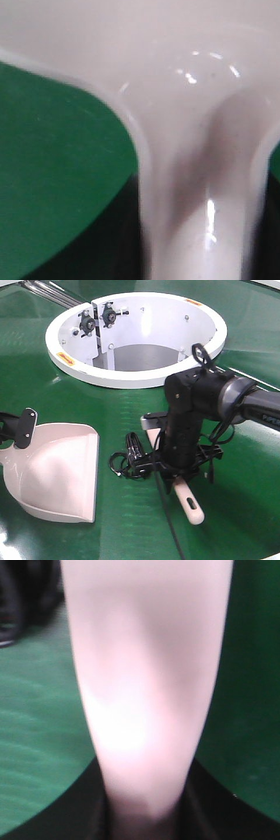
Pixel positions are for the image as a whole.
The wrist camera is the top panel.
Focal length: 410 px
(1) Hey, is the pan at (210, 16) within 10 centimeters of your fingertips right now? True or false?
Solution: True.
